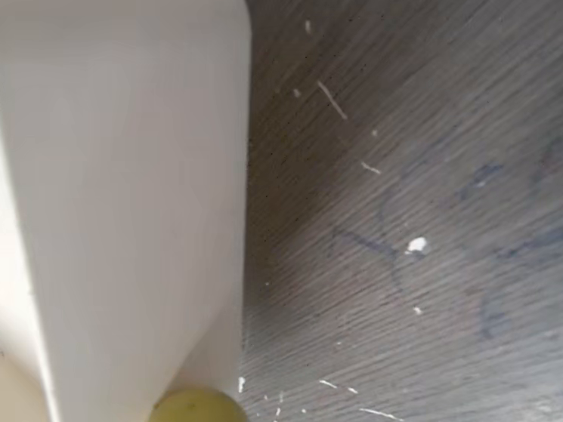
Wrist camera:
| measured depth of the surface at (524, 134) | 14.6 centimetres |
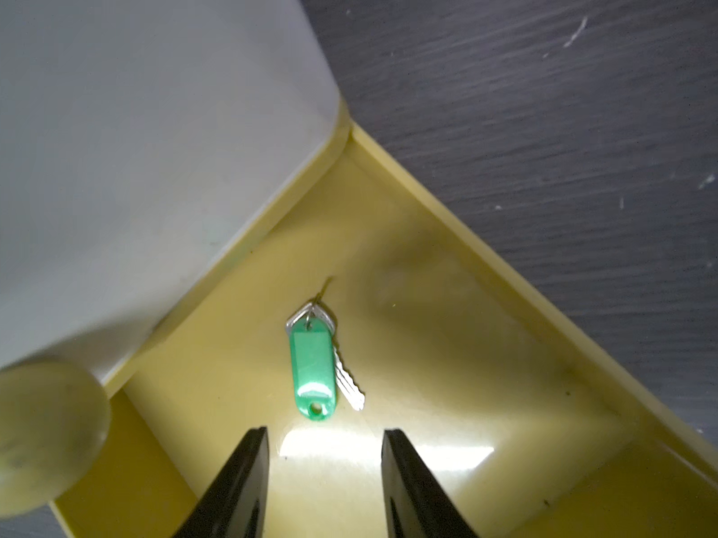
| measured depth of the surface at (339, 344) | 15.1 centimetres |
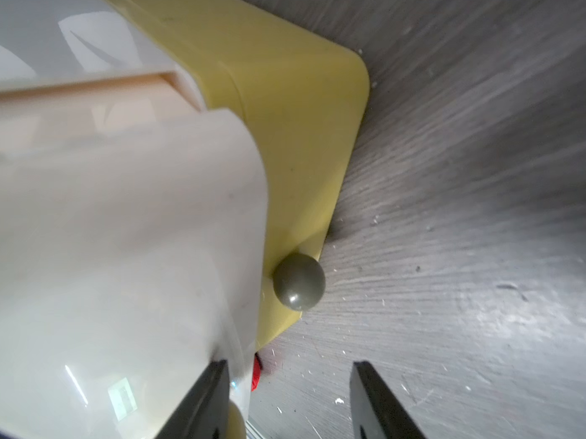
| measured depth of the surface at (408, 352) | 15.7 centimetres |
